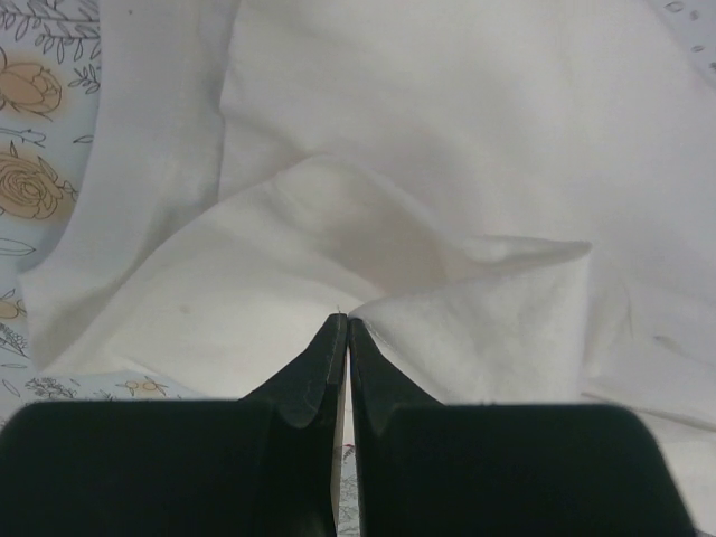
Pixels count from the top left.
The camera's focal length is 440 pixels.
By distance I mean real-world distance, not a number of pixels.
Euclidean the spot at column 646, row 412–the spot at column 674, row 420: 2.8 cm
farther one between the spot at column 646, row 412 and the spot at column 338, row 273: The spot at column 646, row 412
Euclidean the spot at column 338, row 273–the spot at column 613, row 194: 12.7 cm
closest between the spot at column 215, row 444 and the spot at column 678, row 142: The spot at column 215, row 444
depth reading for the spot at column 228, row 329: 20.9 cm
